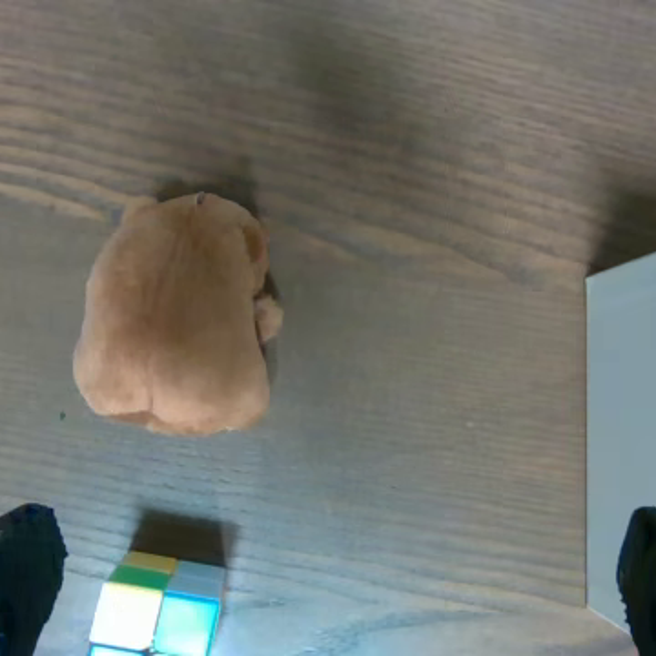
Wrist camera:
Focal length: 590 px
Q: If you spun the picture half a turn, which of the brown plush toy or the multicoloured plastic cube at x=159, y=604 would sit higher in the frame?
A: The multicoloured plastic cube.
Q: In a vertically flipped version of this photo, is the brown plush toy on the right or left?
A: Left.
